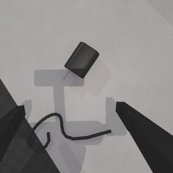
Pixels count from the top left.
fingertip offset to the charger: right by 15 millimeters, up by 50 millimeters, forward by 33 millimeters
